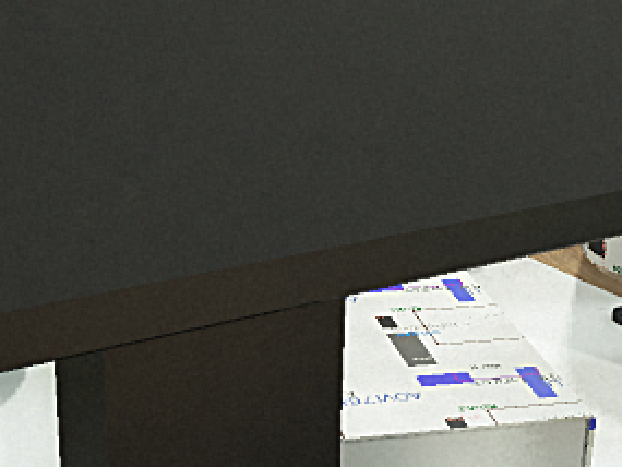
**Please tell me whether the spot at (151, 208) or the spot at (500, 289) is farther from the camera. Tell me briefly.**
Looks like the spot at (500, 289).

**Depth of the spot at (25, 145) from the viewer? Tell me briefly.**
Around 23.7 cm.

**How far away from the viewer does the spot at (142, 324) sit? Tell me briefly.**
26.0 cm from the camera.

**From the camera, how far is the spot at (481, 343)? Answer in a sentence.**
The depth is 49.2 cm.

